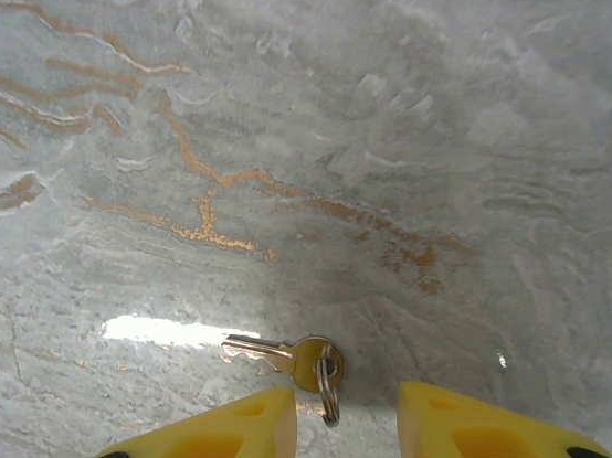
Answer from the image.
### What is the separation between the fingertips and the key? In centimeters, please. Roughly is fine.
roughly 2 cm

